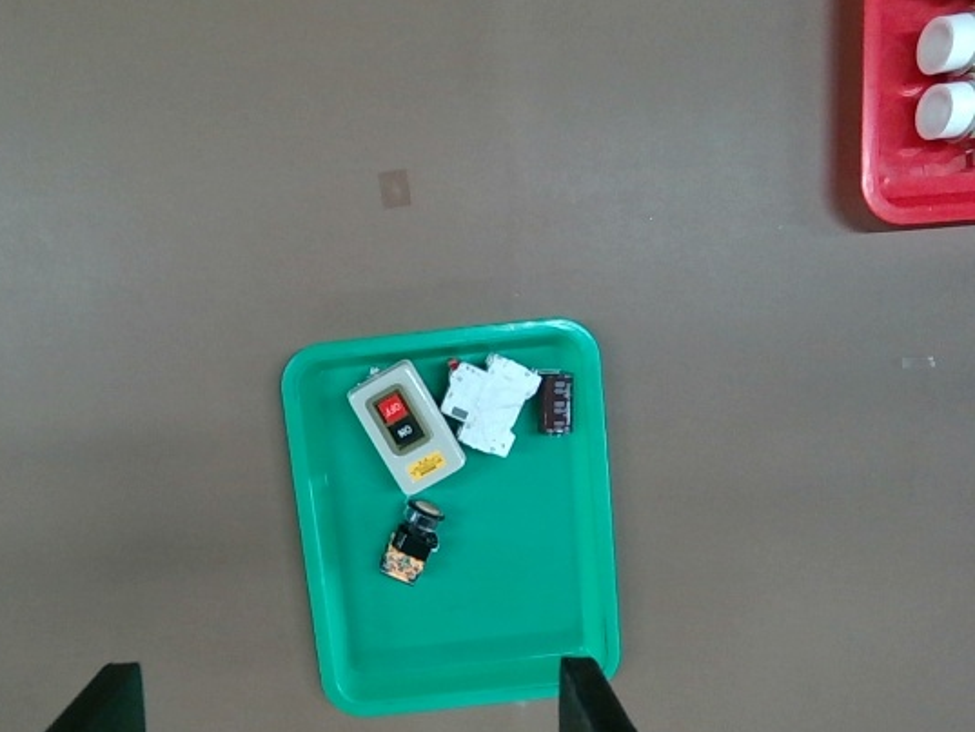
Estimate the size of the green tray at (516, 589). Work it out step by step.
Physical size ≈ 32.9 cm
Edges: (436, 332), (475, 704)
Apparent size = √((475 - 436)² + (704 - 332)²) = 374 px
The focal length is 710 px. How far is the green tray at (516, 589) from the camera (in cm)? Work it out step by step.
Distance from the camera = focal length × physical size / apparent size = 710 × 32.9 / 374 = 62.5 cm
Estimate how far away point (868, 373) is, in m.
0.604
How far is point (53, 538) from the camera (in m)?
0.626
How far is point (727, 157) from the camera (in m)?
0.577
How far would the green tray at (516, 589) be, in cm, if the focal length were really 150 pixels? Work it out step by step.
Distance from the camera = focal length × physical size / apparent size = 150 × 32.9 / 374 = 13.2 cm
